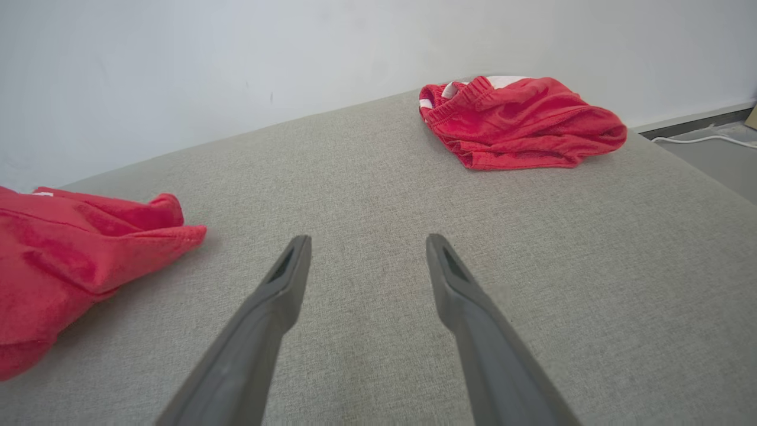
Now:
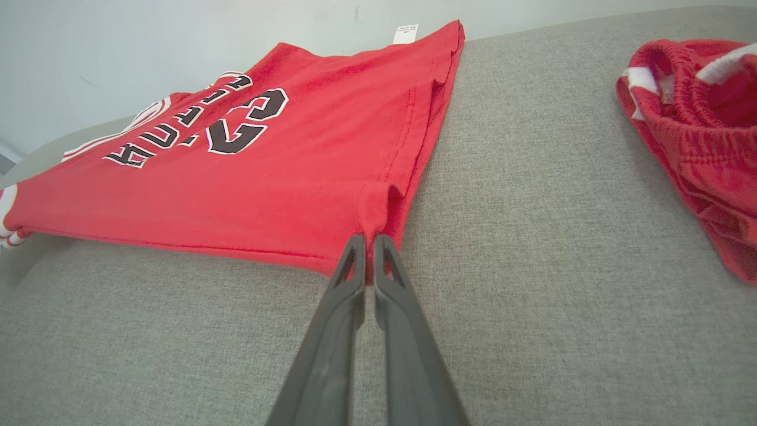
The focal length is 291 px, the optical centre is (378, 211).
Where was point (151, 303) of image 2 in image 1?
hidden
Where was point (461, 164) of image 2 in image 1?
[343, 155]
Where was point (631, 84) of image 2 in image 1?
[421, 107]
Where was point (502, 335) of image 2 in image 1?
[367, 213]
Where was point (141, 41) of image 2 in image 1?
[79, 124]
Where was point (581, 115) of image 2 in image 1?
[404, 127]
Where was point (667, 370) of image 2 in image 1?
[441, 206]
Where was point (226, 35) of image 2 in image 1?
[163, 116]
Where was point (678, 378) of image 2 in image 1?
[446, 208]
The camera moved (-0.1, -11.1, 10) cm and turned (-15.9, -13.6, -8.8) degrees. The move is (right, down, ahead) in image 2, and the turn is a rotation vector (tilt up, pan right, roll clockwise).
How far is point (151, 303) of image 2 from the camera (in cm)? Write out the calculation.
Same point in image 1: hidden, so can't triangulate
Depth ≈ 17.2 cm
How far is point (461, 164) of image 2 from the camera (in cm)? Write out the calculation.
Same point in image 1: (343, 155)
Lens distortion: small
Without the rotation = (343, 155) rotated by (15.9, 13.6, 8.8) degrees = (429, 64)
Disparity in y = 64 - 164 = -100 px
Pixels from centre = 64 - 211 = -147 px
Depth = (focal length · move down - pixels from centre · move ahead) / disparity = (291 · (-11.1) - (-147) · 10) / (-100) = (-3230.1 - (-1470)) / (-100) = -1760.1 / (-100) = 17.6 cm
